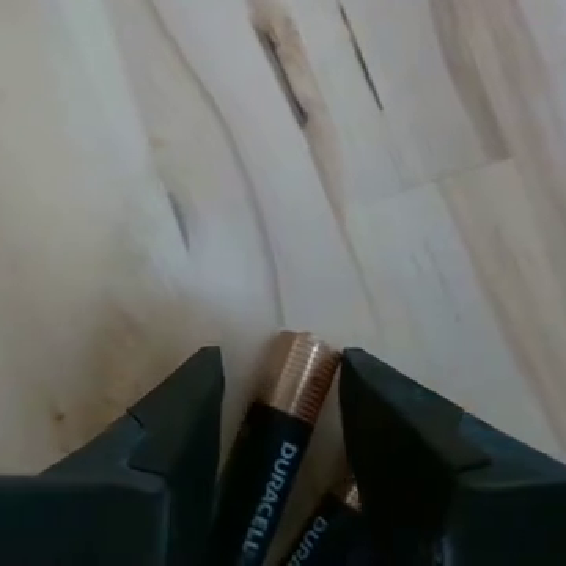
| up-down alignment to the slim black-and-copper battery at (277,425), tool frame (mm; positive means up) | -5 |
